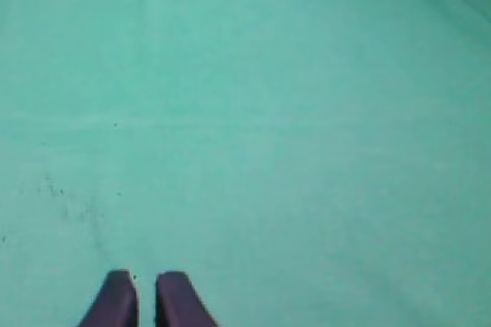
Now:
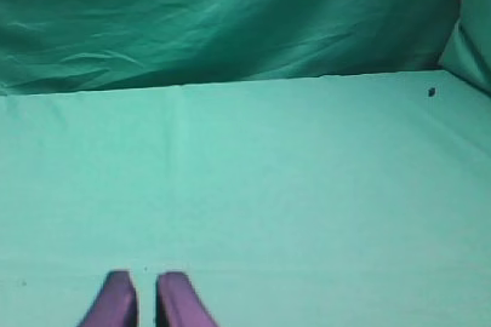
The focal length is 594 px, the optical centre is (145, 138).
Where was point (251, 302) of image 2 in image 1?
[223, 154]
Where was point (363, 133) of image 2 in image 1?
out of view
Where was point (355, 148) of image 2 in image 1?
[338, 4]
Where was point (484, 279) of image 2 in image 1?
[460, 130]
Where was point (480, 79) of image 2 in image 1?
out of view
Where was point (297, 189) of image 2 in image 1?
[276, 45]
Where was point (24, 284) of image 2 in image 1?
out of view
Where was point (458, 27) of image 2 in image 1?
out of view
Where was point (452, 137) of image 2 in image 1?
out of view
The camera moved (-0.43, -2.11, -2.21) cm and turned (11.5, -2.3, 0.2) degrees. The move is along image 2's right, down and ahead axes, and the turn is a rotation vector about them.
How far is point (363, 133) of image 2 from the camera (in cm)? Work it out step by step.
Match in image 1: out of view, so can't triangulate
Depth: about 56.7 cm
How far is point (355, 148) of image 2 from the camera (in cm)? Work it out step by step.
Match in image 1: (338, 4)
Lens distortion: small
Without the rotation = (338, 4) rotated by (-11.5, 2.3, -0.2) degrees = (359, 124)
Shift in y = 124 - 148 = -24 px
Pixels from centre = 124 - 138 = -14 px
Depth = (focal length * move down - pixels from centre * move ahead) / shift = (594 * (-2.11) - (-14) * (-2.21)) / (-24) = (-1253.34 - 30.94) / (-24) = -1284.28 / (-24) = 53.5 cm
